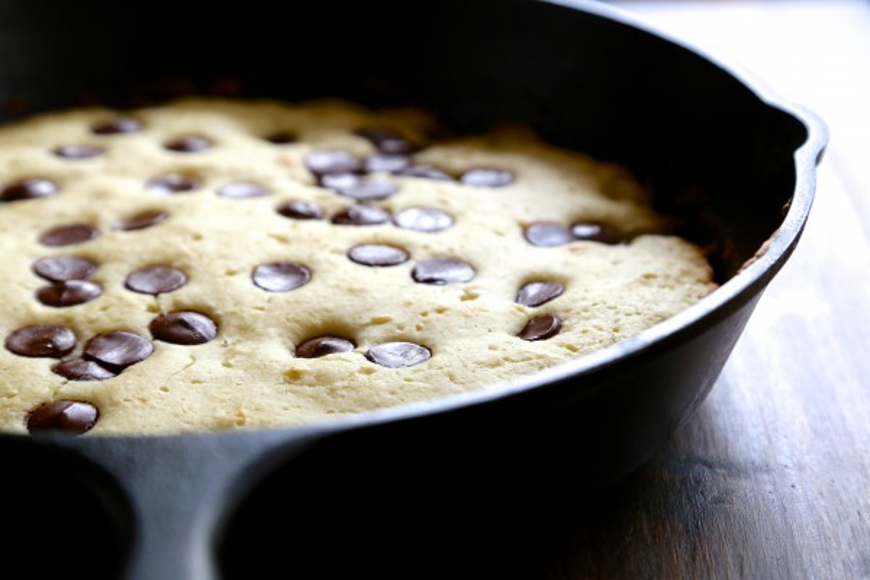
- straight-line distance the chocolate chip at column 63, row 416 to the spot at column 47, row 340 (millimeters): 29
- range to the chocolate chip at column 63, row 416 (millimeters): 305
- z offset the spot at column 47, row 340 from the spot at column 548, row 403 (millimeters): 79
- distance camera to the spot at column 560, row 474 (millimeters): 272
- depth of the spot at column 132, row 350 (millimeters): 326
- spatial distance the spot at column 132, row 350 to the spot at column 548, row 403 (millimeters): 105
